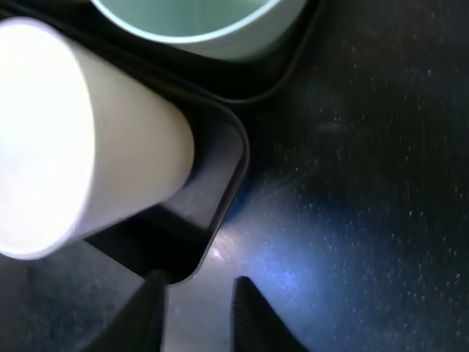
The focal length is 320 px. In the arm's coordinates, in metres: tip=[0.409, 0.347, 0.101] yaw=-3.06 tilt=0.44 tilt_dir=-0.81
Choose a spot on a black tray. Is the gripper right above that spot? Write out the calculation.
Black tray: at (215, 196)
Spot straight below the gripper: (246, 217)
Gap right in the picture ≈ -0.018 m
Gap up in the picture ≈ 0.012 m
Picture right, in the arm's axes = (cos(yaw), sin(yaw)) = (cos(-3.06), sin(-3.06)) = (-0.997, -0.082)
Picture up, in the arm's axes = (-sin(yaw), cos(yaw)) = (0.082, -0.997)
Move = gap right × picture right + gap up × picture up = -0.018 × (-0.997, -0.082) + 0.012 × (0.082, -0.997) = (0.019, -0.010) m
Goal = tip + move = (0.409, 0.347) + (0.019, -0.010) = (0.428, 0.337) m
Length of the move = √(0.019² + (-0.010)²) = 0.021 m
Lined up (within 0.02 m)? 0.021 ≥ 0.02, so no
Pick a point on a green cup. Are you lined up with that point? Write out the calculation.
Green cup: at (191, 20)
Spot straight below the gripper: (246, 217)
Gap right in the picture ≈ -0.033 m
Gap up in the picture ≈ 0.107 m
Picture right, in the arm's axes = (cos(yaw), sin(yaw)) = (cos(-3.06), sin(-3.06)) = (-0.997, -0.082)
Picture up, in the arm's axes = (-sin(yaw), cos(yaw)) = (0.082, -0.997)
Move = gap right × picture right + gap up × picture up = -0.033 × (-0.997, -0.082) + 0.107 × (0.082, -0.997) = (0.042, -0.104) m
Goal = tip + move = (0.409, 0.347) + (0.042, -0.104) = (0.451, 0.243) m
Length of the move = √(0.042² + (-0.104)²) = 0.112 m
Lined up (within 0.02 m)? 0.112 ≥ 0.02, so no
